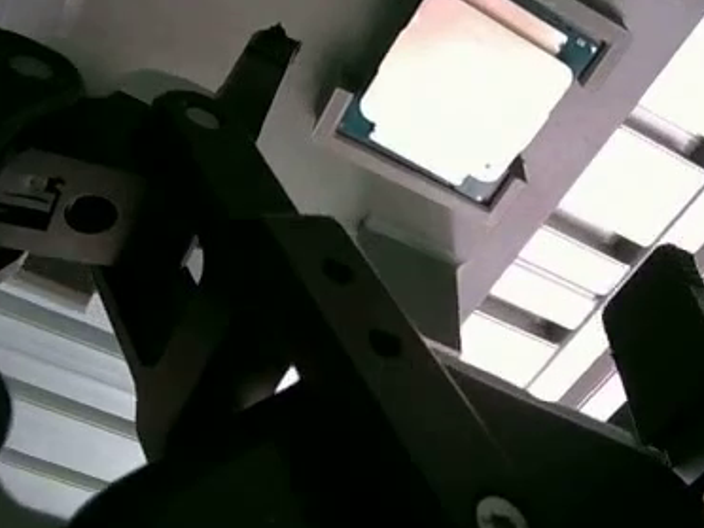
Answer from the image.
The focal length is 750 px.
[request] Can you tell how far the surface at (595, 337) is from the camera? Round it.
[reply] Roughly 10in.
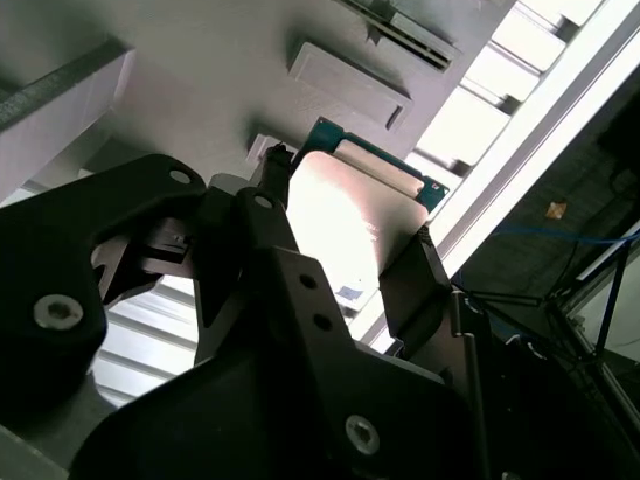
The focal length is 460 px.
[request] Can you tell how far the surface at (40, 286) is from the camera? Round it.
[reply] Roughly 3in.
